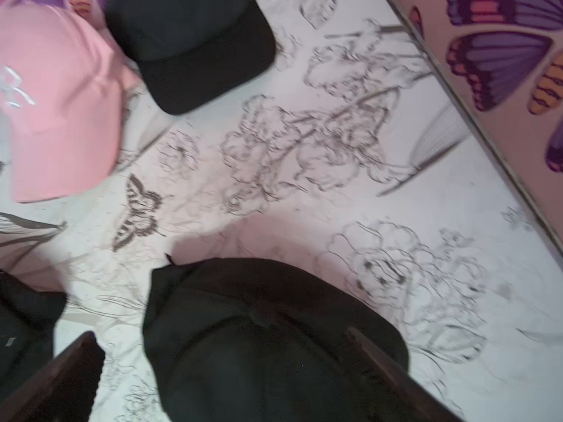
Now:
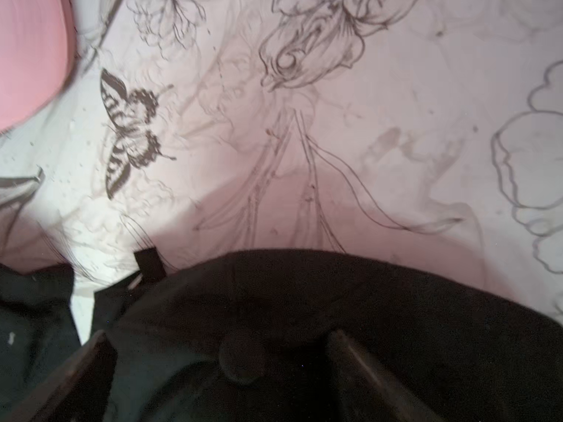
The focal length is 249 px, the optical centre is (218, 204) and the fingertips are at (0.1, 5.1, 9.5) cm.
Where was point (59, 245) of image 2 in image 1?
[62, 278]
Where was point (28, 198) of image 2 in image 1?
[45, 239]
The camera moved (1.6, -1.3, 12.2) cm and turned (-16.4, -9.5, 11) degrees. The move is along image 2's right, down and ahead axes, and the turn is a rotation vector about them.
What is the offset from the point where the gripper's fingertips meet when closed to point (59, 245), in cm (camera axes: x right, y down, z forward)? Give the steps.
In image 1: (62, 278)
Lens distortion: small
Without the rotation = (62, 278) rotated by (16.4, 9.5, -11) degrees = (129, 223)
Parallax in x = 129 - 59 = 70 px
Pixels from centre = 129 - 218 = -89 px
Depth = (focal length * move right - pixels from centre * move ahead) / parallax = (249 * 1.6 - (-89) * 12.2) / 70 = (398.4 - (-1085.8)) / 70 = 1484.2 / 70 = 21.2 cm
Right of the camera ≈ -13.5 cm
Down from the camera ≈ 3.3 cm
From the fingertips = (right, down, depth) - fingertips = (-13.5, 3.3, 21.2) - (0.1, 5.1, 9.5) = (-13.6, -1.8, 11.7) cm
Would closing now pinch that exact spot? no
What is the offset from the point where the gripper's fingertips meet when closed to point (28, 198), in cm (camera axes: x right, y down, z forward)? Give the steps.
In image 1: (45, 239)
Lens distortion: small
Without the rotation = (45, 239) rotated by (16.4, 9.5, -11) degrees = (104, 193)
Parallax in x = 104 - 28 = 76 px
Pixels from centre = 104 - 218 = -114 px
Depth = (focal length * move right - pixels from centre * move ahead) / parallax = (249 * 1.6 - (-114) * 12.2) / 76 = (398.4 - (-1390.8)) / 76 = 1789.2 / 76 = 23.5 cm
Right of the camera = (x - centre x) * depth / focal length = (28 - 218) * 23.5 / 249 = -17.9 cm
Down from the camera = (y - centre y) * depth / focal length = (198 - 204) * 23.5 / 249 = -0.6 cm
From the fingertips = (right, down, depth) - fingertips = (-17.9, -0.6, 23.5) - (0.1, 5.1, 9.5) = (-18.0, -5.7, 14.0) cm
Would closing now pinch that exact spot? no
